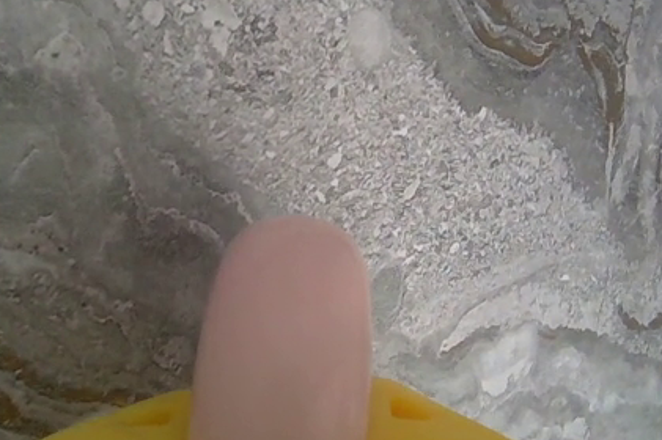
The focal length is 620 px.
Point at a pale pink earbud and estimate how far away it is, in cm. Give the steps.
Pixel: (282, 371)
Endpoints: (194, 387), (368, 400)
Size in pixels = √((368 - 194)² + (400 - 387)²) = 174 px
Real size ≈ 1.9 cm
Depth = focal length × real size / size in pixels = 620 × 1.9 / 174 = 6.8 cm
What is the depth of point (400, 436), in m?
0.067
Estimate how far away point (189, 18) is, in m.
0.108
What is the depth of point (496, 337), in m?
0.160
